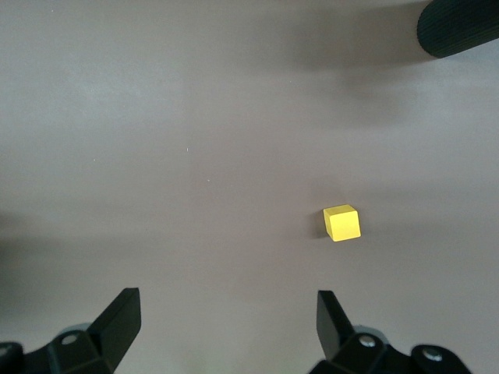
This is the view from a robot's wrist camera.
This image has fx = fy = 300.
From the fingertips, the distance to the block at pixel x=341, y=218 comes to 0.40 m.
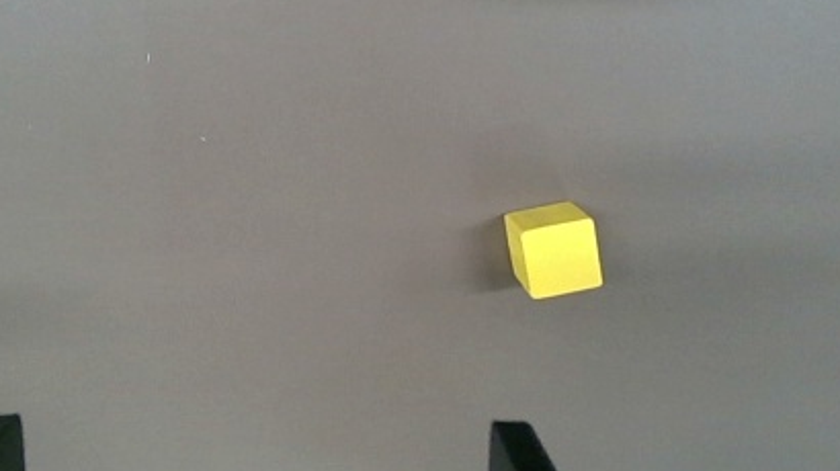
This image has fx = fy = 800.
From the fingertips, the distance to the block at pixel x=554, y=236 comes to 0.40 m.
